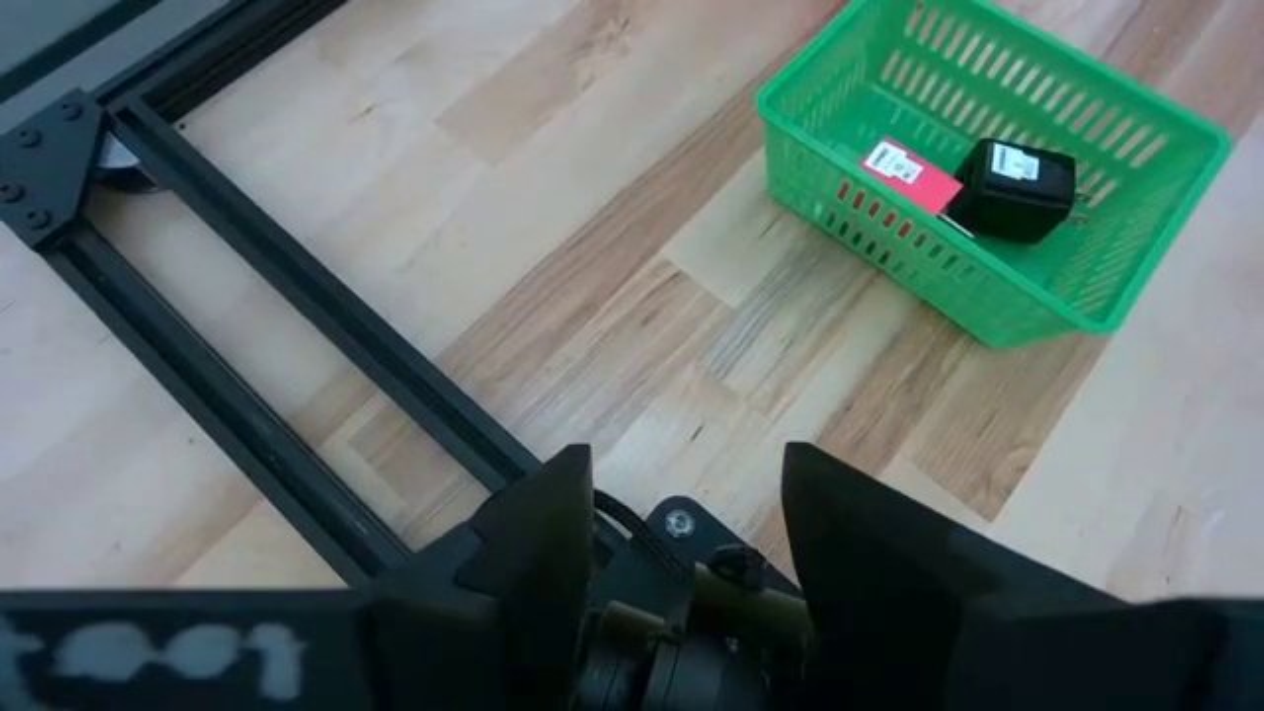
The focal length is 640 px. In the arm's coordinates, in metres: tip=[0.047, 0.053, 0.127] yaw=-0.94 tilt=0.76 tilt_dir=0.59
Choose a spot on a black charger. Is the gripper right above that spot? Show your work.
Black charger: pixel (1012, 206)
Spot straight below the gripper: (655, 555)
Gap right in the picture ≈ 0.152 m
Gap up in the picture ≈ 0.139 m
Picture right, in the arm's axes = (cos(yaw), sin(yaw)) = (cos(-0.94), sin(-0.94)) = (0.590, -0.808)
Picture up, in the arm's axes = (-sin(yaw), cos(yaw)) = (0.808, 0.590)
Move = gap right * picture right + gap up * picture up = 0.152 * (0.590, -0.808) + 0.139 * (0.808, 0.590) = (0.202, -0.041) m
Goal = tip + move = (0.047, 0.053) + (0.202, -0.041) = (0.249, 0.012) m
Distance to move = sqrt(0.202^2 + (-0.041)^2) = 0.206 m
Lined up (within 0.02 m)? 0.206 >= 0.02, so no
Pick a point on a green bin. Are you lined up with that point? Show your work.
Green bin: pixel (937, 76)
Spot straight below the gripper: (655, 555)
Gap right in the picture ≈ 0.135 m
Gap up in the picture ≈ 0.214 m
Picture right, in the arm's axes = (cos(yaw), sin(yaw)) = (cos(-0.94), sin(-0.94)) = (0.590, -0.808)
Picture up, in the arm's axes = (-sin(yaw), cos(yaw)) = (0.808, 0.590)
Move = gap right * picture right + gap up * picture up = 0.135 * (0.590, -0.808) + 0.214 * (0.808, 0.590) = (0.253, 0.017) m
Goal = tip + move = (0.047, 0.053) + (0.253, 0.017) = (0.300, 0.070) m
Distance to move = sqrt(0.253^2 + 0.017^2) = 0.254 m
Lined up (within 0.02 m)? 0.254 >= 0.02, so no
